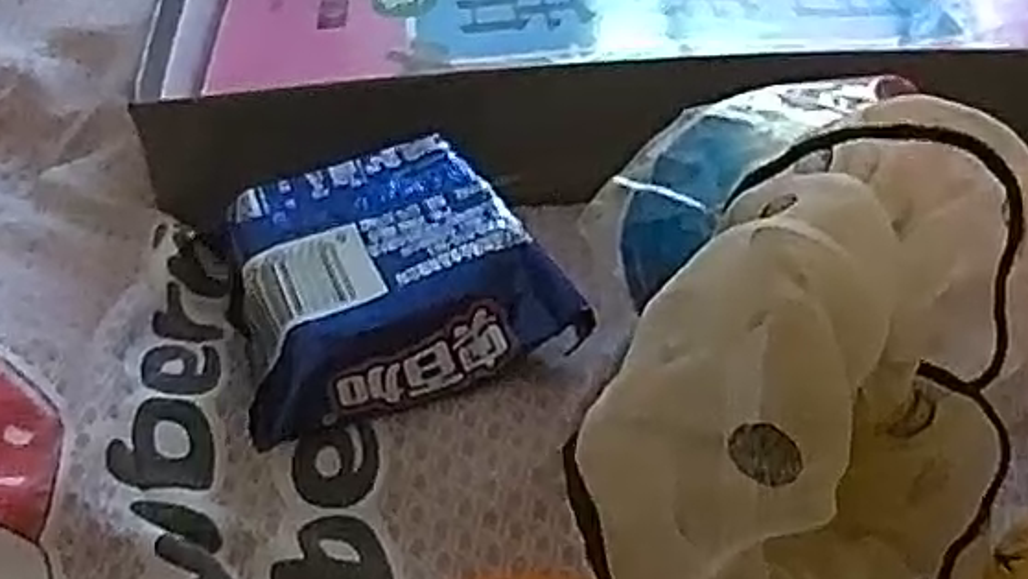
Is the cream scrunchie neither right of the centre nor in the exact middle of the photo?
no
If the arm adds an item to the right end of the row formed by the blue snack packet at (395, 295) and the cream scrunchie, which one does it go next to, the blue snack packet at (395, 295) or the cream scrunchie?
the cream scrunchie
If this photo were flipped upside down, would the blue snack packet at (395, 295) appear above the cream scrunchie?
no
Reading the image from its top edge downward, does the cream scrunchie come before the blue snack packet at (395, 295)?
no
